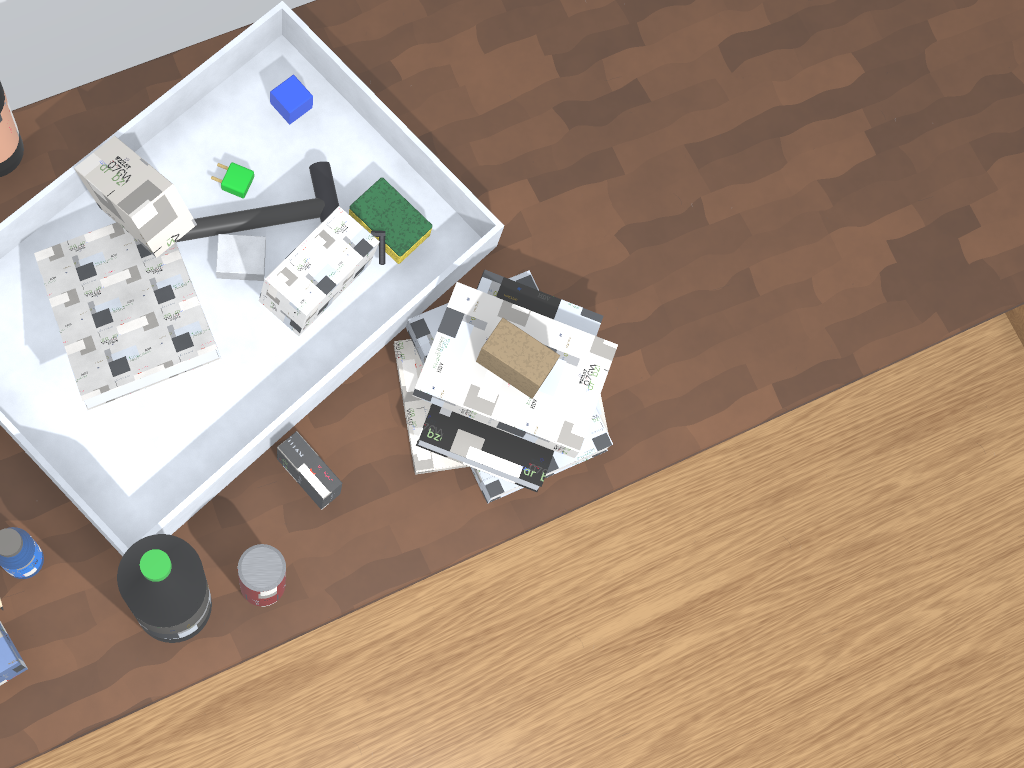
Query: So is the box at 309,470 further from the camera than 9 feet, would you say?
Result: No.
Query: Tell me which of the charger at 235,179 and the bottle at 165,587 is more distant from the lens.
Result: charger
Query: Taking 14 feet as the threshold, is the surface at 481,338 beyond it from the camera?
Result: No.
